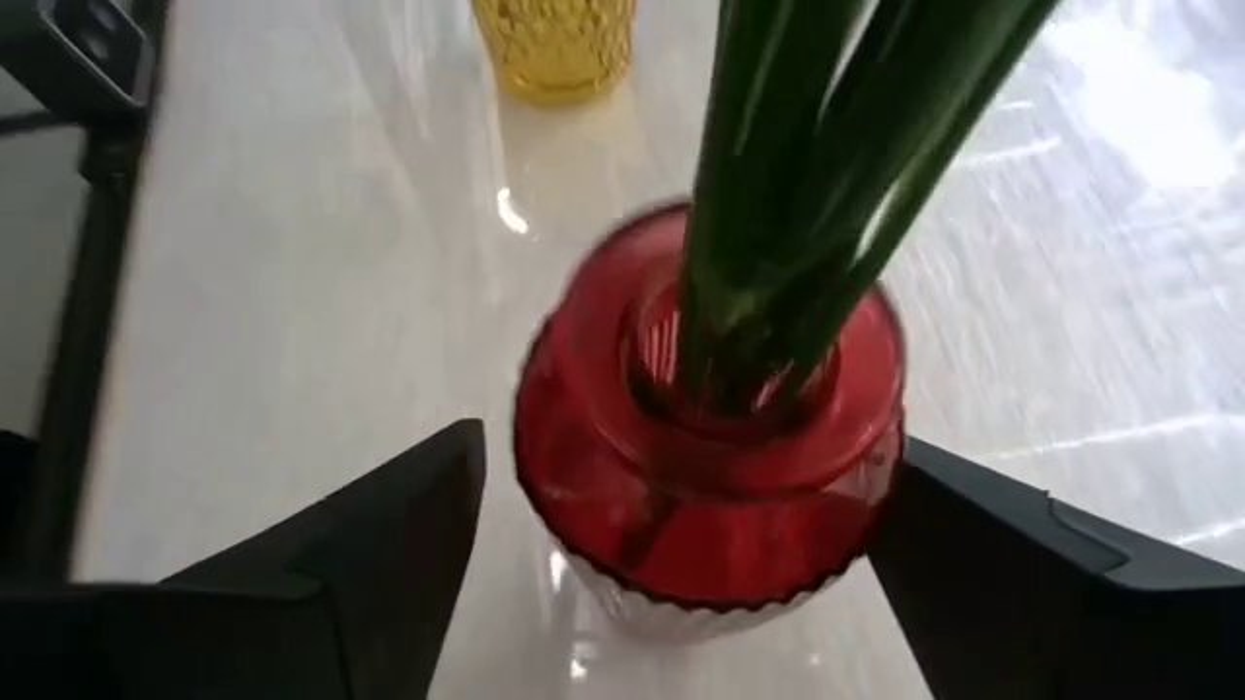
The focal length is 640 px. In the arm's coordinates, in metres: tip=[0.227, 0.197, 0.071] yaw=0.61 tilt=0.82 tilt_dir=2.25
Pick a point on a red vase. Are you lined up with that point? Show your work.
Red vase: at (711, 457)
Spot straight below the gripper: (682, 454)
Offset right in the picture ≈ 0.002 m
Offset up in the picture ≈ -0.010 m
Picture right, in the arm's axes = (cos(yaw), sin(yaw)) = (cos(0.61), sin(0.61)) = (0.820, 0.573)
Picture up, in the arm's axes = (-sin(yaw), cos(yaw)) = (-0.573, 0.820)
Move = offset right × picture right + offset up × picture up = 0.002 × (0.820, 0.573) + (-0.010) × (-0.573, 0.820) = (0.007, -0.007) m
Goal = tip + move = (0.227, 0.197) + (0.007, -0.007) = (0.234, 0.190) m
Distance to move = √(0.007² + (-0.007)²) = 0.010 m
Lined up (within 0.02 m)? 0.010 < 0.02, so yes
